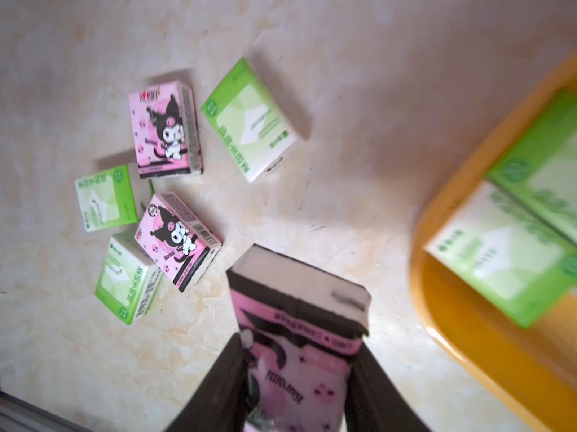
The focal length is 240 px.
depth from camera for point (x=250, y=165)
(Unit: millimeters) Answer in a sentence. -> As far as I can tell, point (x=250, y=165) is 187 mm from the camera.
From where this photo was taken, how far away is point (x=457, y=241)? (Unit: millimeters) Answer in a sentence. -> Measured from the camera, point (x=457, y=241) is 146 mm away.
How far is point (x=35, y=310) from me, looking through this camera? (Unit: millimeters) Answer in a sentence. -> The distance between the camera and point (x=35, y=310) comes out to 341 mm.
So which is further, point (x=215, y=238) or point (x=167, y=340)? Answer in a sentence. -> Between point (x=215, y=238) and point (x=167, y=340), the greater distance from the camera belongs to point (x=167, y=340).
